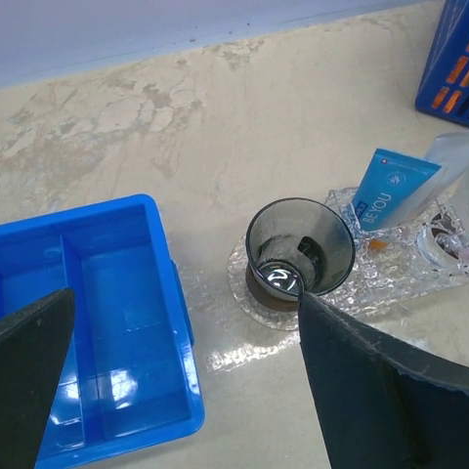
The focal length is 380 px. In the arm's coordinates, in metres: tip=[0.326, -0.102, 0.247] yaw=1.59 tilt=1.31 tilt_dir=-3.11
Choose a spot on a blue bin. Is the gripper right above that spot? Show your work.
Blue bin: pixel (128, 395)
Going straight down, the gripper lands at: (198, 362)
Offset right in the image ~ -0.066 m
Offset up in the image ~ -0.016 m
Image right, in the arm's axes = (cos(yaw), sin(yaw)) = (cos(1.59), sin(1.59)) = (-0.019, 1.000)
Image up, in the arm's axes = (-sin(yaw), cos(yaw)) = (-1.000, -0.019)
Move = offset right * image right + offset up * image up = -0.066 * (-0.019, 1.000) + (-0.016) * (-1.000, -0.019) = (0.017, -0.066) m
Goal = tip + move = (0.326, -0.102) + (0.017, -0.066) = (0.343, -0.168) m
Distance to move = sqrt(0.017**2 + (-0.066)**2) = 0.068 m
Lined up (within 0.02 m)? 0.068 >= 0.02, so no
